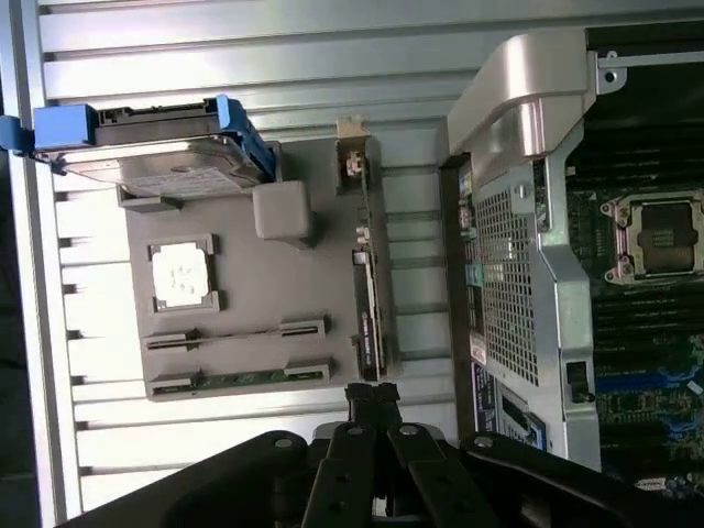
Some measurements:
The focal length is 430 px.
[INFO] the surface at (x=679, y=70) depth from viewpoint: 225 millimetres
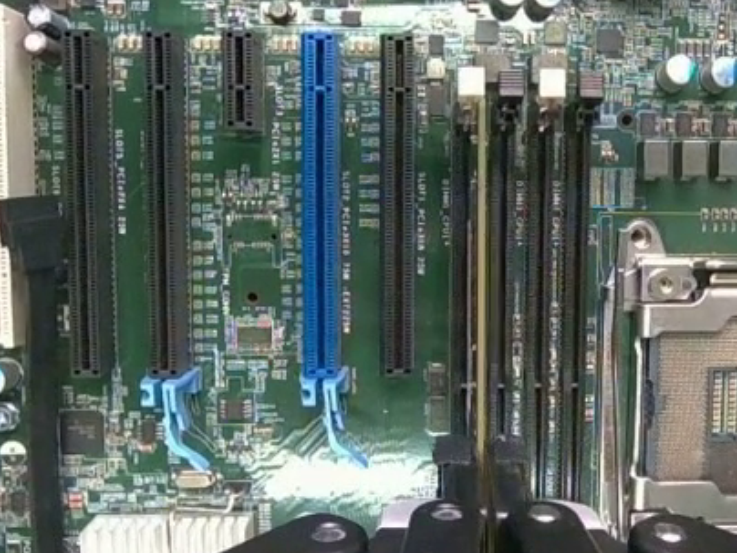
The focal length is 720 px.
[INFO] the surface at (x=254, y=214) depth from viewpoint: 200 millimetres
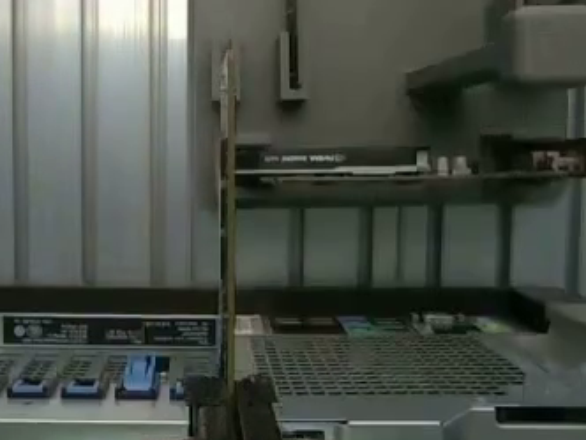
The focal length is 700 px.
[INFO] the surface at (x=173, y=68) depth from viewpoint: 383 millimetres
